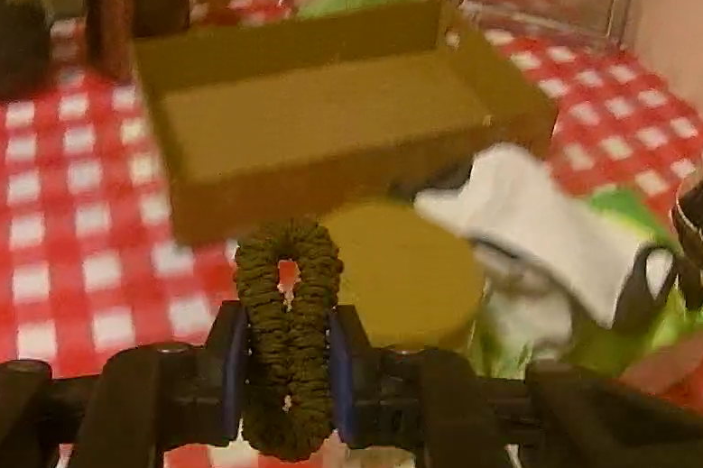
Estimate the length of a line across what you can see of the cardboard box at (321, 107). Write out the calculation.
Actual span ≈ 33.6 cm
Edge pixels: (157, 146), (512, 63)
Apparent span = √((512 - 157)² + (146 - 63)²) = 365 px
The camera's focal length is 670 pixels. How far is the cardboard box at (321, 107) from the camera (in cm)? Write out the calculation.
Distance from the camera = focal length · actual span / apparent span = 670 · 33.6 / 365 = 61.7 cm
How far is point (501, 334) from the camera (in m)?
0.35
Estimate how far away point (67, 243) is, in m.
0.49
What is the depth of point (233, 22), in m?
0.77
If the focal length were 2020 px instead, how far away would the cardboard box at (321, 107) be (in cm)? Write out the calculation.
Distance from the camera = focal length · actual span / apparent span = 2020 · 33.6 / 365 = 186.0 cm
